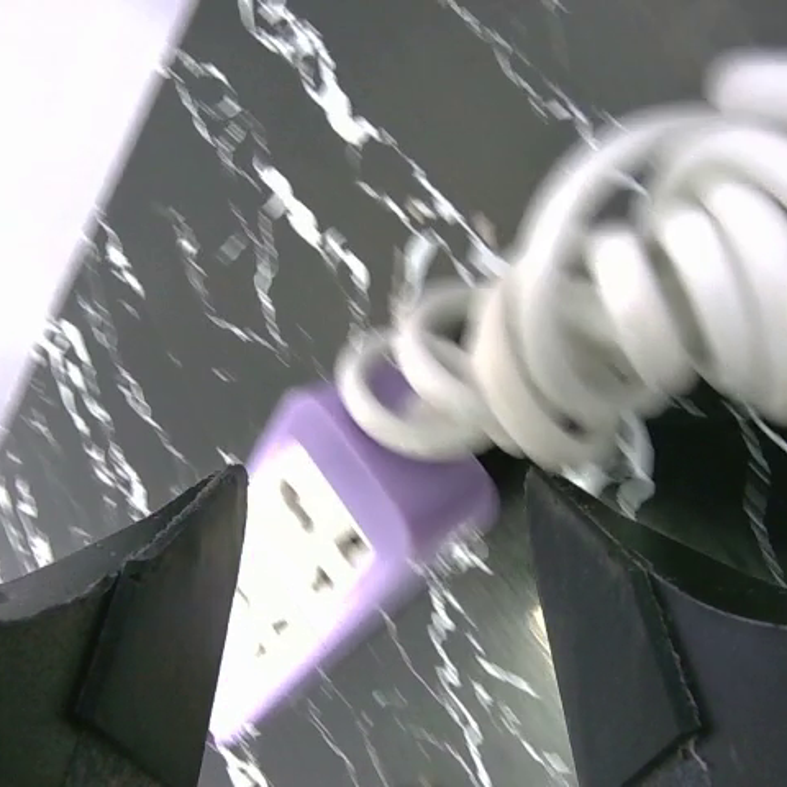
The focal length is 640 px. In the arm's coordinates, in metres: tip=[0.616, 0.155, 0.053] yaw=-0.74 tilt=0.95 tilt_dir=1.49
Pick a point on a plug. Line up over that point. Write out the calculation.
Plug: at (346, 515)
Spot straight below the gripper: (384, 484)
Offset right in the image ≈ -0.007 m
Offset up in the image ≈ -0.007 m
Image right, in the arm's axes = (cos(yaw), sin(yaw)) = (cos(-0.74), sin(-0.74)) = (0.738, -0.674)
Image up, in the arm's axes = (-sin(yaw), cos(yaw)) = (0.674, 0.738)
Move = offset right · image right + offset up · image up = -0.007 · (0.738, -0.674) + (-0.007) · (0.674, 0.738) = (-0.010, 0.000) m
New position = tip + move = (0.616, 0.155) + (-0.010, 0.000) = (0.606, 0.155) m
Length of the move = √((-0.010)² + 0.000²) = 0.010 m
Already lined up (within 0.02 m)? 0.010 < 0.02, so yes
